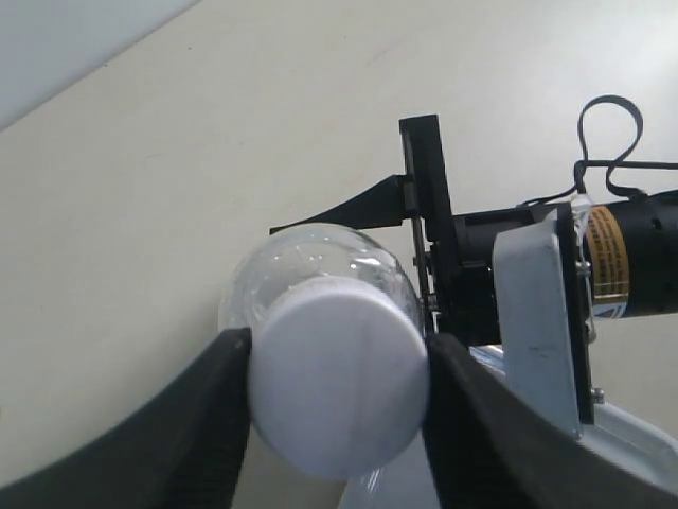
Q1. What translation of the gripper, in its own frame, lands the fingertips on the white bottle cap, in centimeters?
A1. left by 0.1; up by 1.2; back by 1.5

Q2. For the next grasp on the label, shift left or shift right?
A2. right

Q3. Distance from the jaw tips to the label along the approach axis, in centimeters?
A3. 11.5

